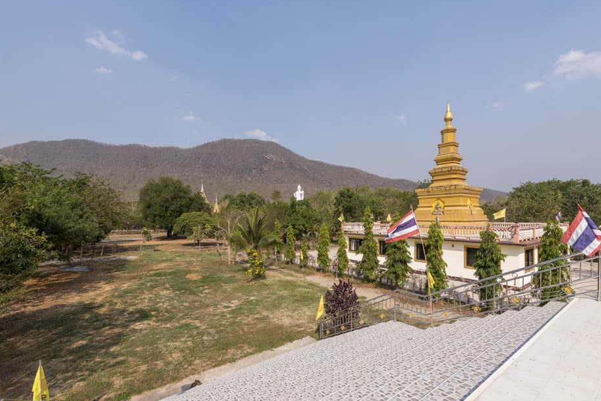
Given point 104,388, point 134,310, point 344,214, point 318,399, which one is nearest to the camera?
point 318,399

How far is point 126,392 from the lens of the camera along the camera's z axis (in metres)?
6.85

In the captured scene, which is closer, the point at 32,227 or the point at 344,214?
the point at 32,227

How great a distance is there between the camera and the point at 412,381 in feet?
14.6

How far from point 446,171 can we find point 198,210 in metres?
41.7

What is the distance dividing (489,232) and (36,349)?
19.4 meters

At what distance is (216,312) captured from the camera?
41.9ft

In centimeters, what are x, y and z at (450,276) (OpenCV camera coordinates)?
(1034, 530, 1893)

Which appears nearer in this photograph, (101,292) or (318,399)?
(318,399)

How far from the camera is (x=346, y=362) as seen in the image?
6.16 metres

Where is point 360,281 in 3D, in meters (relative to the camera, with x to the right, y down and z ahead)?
(4.30, 5.84, 19.60)

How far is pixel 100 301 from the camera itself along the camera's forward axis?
14400 millimetres

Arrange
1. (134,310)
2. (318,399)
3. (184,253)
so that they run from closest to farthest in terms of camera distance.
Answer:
(318,399) → (134,310) → (184,253)

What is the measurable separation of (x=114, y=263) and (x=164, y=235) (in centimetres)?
3503

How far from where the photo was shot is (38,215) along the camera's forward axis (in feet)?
54.4

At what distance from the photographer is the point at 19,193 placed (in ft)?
42.8

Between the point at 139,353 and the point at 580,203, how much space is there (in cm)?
5251

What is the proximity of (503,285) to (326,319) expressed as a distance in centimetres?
1134

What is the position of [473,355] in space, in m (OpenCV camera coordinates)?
(3.25, 2.93, 5.16)

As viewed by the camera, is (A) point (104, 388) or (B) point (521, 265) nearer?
(A) point (104, 388)

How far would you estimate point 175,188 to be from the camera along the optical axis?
160 feet

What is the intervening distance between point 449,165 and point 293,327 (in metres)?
20.0

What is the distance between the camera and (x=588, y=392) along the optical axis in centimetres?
392
